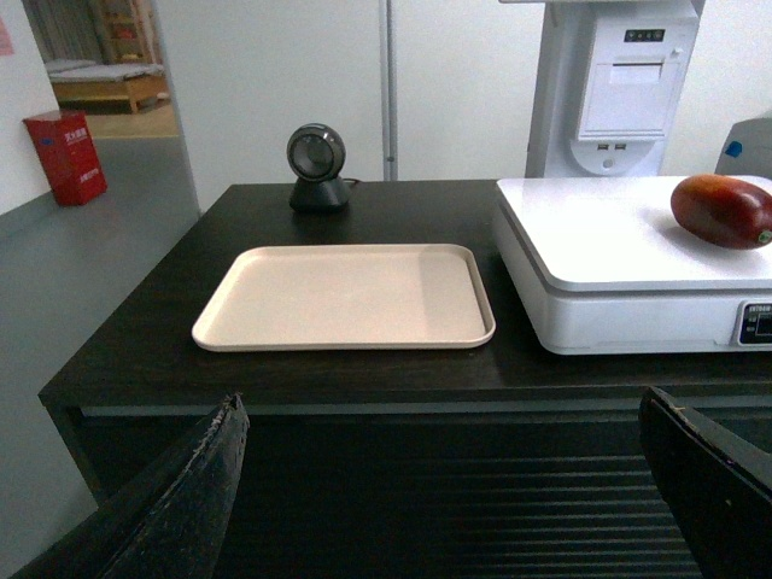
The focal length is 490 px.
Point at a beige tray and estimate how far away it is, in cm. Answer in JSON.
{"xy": [304, 296], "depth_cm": 55.1}
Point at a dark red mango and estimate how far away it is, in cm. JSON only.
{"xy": [725, 210], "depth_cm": 41.4}
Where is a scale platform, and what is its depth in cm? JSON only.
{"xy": [598, 308], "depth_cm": 40.1}
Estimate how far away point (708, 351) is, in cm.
44.4
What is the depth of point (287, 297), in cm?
54.9
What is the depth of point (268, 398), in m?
0.422
